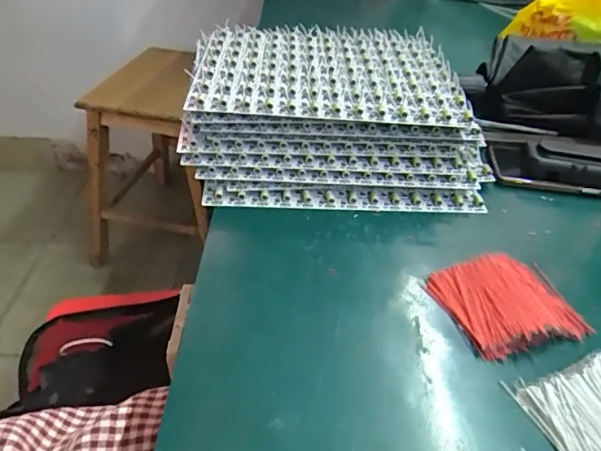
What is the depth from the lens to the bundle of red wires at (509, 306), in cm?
41.3
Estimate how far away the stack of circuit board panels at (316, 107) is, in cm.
60.6
